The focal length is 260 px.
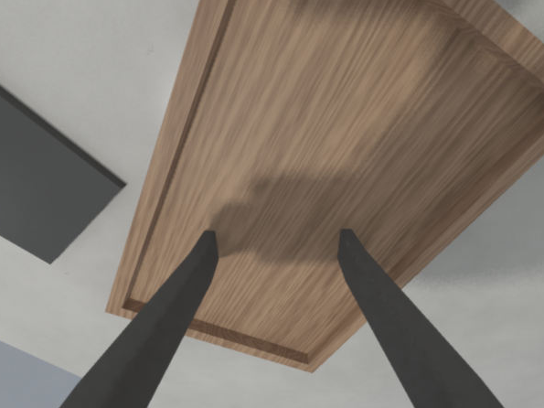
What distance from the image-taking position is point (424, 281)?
155mm

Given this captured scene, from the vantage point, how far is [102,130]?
114 mm

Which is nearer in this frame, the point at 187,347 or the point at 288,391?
the point at 187,347

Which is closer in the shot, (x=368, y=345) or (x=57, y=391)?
(x=368, y=345)

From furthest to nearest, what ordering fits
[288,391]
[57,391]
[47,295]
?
[57,391] > [288,391] > [47,295]

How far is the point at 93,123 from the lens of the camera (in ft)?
0.369

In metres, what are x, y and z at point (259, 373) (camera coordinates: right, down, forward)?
(-0.010, 0.136, 0.206)

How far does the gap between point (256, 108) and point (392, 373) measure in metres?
0.228

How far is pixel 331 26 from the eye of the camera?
0.091 m

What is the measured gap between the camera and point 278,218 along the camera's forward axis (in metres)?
0.131

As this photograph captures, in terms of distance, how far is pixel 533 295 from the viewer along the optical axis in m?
0.160

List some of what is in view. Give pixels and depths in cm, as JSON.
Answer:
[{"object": "tray", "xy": [333, 149], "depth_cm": 11.3}, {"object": "tile", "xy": [38, 179], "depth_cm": 12.0}]

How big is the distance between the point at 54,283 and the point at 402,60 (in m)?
0.218

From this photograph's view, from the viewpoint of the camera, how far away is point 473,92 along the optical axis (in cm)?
10.1

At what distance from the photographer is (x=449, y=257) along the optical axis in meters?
0.146

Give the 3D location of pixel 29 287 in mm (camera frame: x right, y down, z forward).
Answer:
(-148, 51, 161)

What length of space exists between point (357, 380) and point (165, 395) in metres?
0.163

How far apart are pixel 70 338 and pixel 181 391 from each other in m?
0.099
